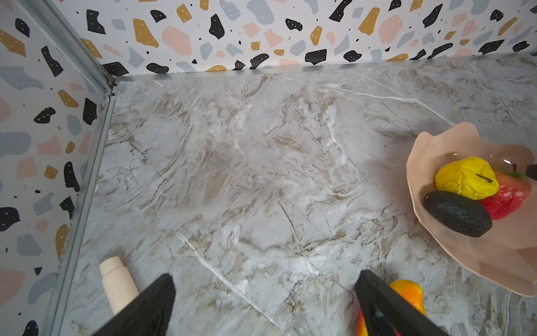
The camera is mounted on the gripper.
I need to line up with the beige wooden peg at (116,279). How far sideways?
That's 20.2 centimeters left.
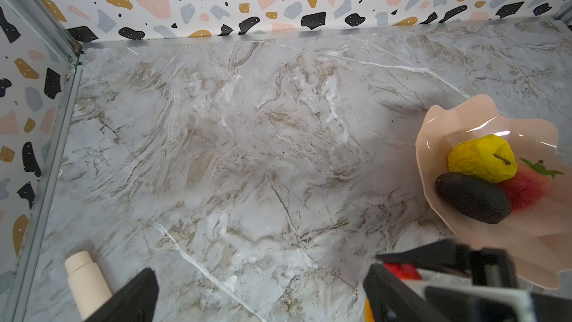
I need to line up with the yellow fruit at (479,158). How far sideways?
That's 31.3 centimeters right.
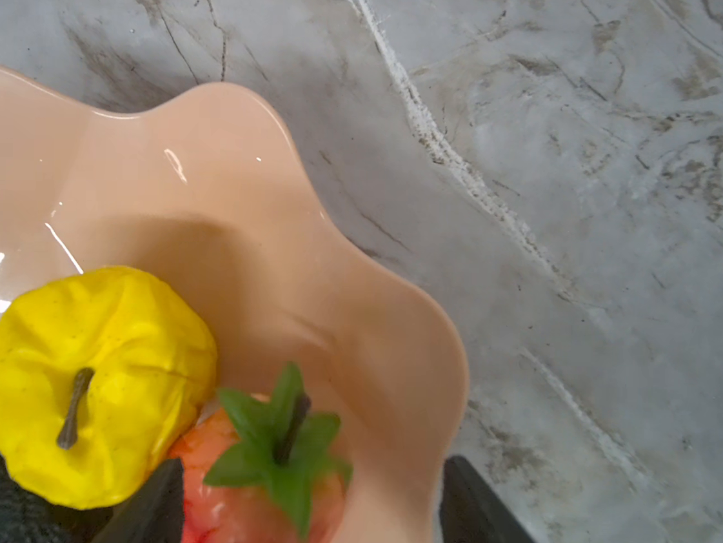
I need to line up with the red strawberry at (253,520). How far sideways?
That's 1.6 centimeters left.
